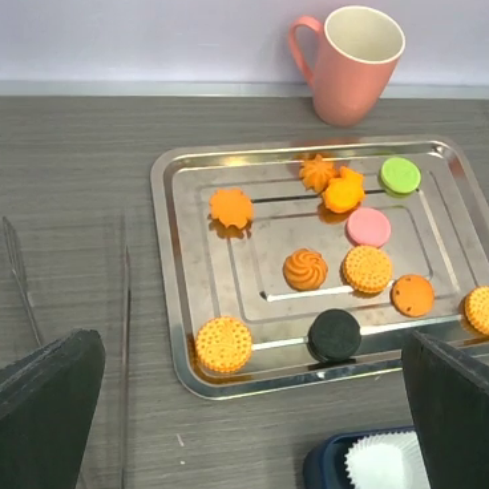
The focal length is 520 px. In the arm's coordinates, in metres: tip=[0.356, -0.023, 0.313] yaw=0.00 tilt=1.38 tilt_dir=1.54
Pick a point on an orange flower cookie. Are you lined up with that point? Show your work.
Orange flower cookie: at (366, 269)
Spot straight below the gripper: (205, 480)
Offset right in the picture ≈ 0.143 m
Offset up in the picture ≈ 0.188 m
Picture right, in the arm's axes = (cos(yaw), sin(yaw)) = (cos(0.00), sin(0.00)) = (1.000, 0.000)
Picture up, in the arm's axes = (-sin(yaw), cos(yaw)) = (0.000, 1.000)
Move = offset right · picture right + offset up · picture up = 0.143 · (1.000, 0.000) + 0.188 · (0.000, 1.000) = (0.143, 0.188) m
New position = tip + move = (0.356, -0.023) + (0.143, 0.188) = (0.499, 0.165) m
Length of the move = √(0.143² + 0.188²) = 0.236 m
Lined up (within 0.02 m)? 0.236 ≥ 0.02, so no
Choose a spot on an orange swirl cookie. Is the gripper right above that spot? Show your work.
Orange swirl cookie: at (304, 269)
Spot straight below the gripper: (205, 480)
Offset right in the picture ≈ 0.083 m
Offset up in the picture ≈ 0.182 m
Picture right, in the arm's axes = (cos(yaw), sin(yaw)) = (cos(0.00), sin(0.00)) = (1.000, 0.000)
Picture up, in the arm's axes = (-sin(yaw), cos(yaw)) = (0.000, 1.000)
Move = offset right · picture right + offset up · picture up = 0.083 · (1.000, 0.000) + 0.182 · (0.000, 1.000) = (0.083, 0.182) m
New position = tip + move = (0.356, -0.023) + (0.083, 0.182) = (0.439, 0.159) m
Length of the move = √(0.083² + 0.182²) = 0.200 m
Lined up (within 0.02 m)? 0.200 ≥ 0.02, so no
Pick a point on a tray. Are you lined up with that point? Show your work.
Tray: at (218, 271)
Spot straight below the gripper: (205, 480)
Offset right in the picture ≈ 0.004 m
Offset up in the picture ≈ 0.182 m
Picture right, in the arm's axes = (cos(yaw), sin(yaw)) = (cos(0.00), sin(0.00)) = (1.000, 0.000)
Picture up, in the arm's axes = (-sin(yaw), cos(yaw)) = (0.000, 1.000)
Move = offset right · picture right + offset up · picture up = 0.004 · (1.000, 0.000) + 0.182 · (0.000, 1.000) = (0.004, 0.182) m
New position = tip + move = (0.356, -0.023) + (0.004, 0.182) = (0.360, 0.159) m
Length of the move = √(0.004² + 0.182²) = 0.182 m
Lined up (within 0.02 m)? 0.182 ≥ 0.02, so no
